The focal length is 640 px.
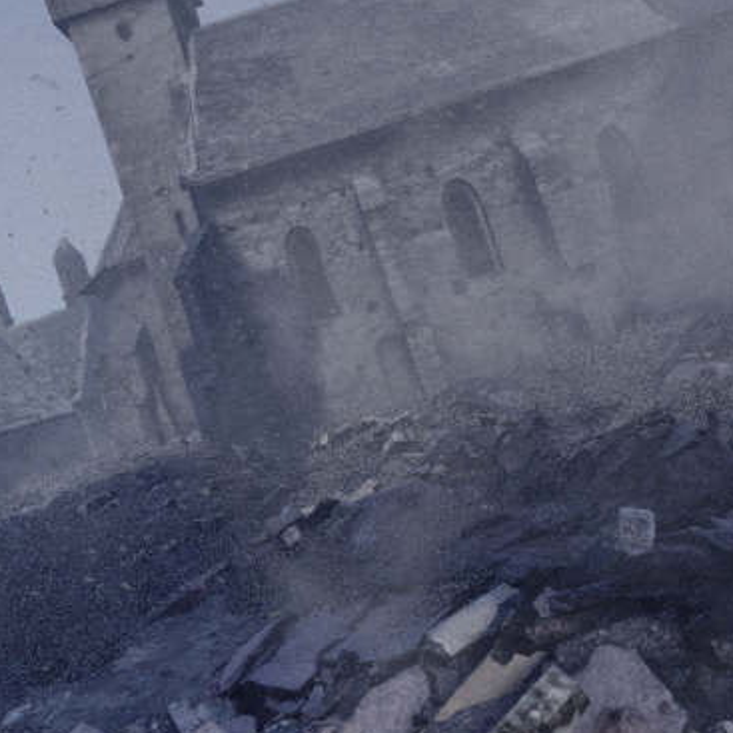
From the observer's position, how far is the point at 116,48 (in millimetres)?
19037

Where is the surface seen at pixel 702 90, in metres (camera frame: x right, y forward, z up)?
(9.04, 16.79, 7.46)

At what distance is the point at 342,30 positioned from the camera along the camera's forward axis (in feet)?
62.2

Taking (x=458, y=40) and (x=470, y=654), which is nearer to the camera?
(x=470, y=654)

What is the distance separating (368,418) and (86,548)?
5129mm

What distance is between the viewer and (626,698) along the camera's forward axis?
8.34 ft

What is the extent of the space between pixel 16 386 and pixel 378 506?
31.0m

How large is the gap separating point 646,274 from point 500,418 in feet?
36.5

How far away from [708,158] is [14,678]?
17.2m

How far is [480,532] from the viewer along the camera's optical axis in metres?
5.27

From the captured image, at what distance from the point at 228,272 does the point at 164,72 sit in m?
7.22

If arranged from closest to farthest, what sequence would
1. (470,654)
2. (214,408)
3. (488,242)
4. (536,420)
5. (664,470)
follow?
(470,654), (664,470), (536,420), (214,408), (488,242)

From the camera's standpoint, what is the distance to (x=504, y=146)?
1661 cm

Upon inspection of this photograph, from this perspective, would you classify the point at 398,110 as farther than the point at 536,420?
Yes

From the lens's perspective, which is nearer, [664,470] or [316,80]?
[664,470]

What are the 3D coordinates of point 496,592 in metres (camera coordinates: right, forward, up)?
(0.81, 4.02, -1.39)

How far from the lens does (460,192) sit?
17.1 metres

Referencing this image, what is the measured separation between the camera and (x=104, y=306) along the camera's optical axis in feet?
84.7

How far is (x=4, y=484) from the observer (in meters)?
26.0

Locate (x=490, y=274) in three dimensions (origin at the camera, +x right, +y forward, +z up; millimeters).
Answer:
(3304, 16810, 2482)

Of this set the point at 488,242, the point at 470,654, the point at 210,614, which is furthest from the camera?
the point at 488,242

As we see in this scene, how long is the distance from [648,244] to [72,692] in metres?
16.1

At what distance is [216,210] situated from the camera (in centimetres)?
1680
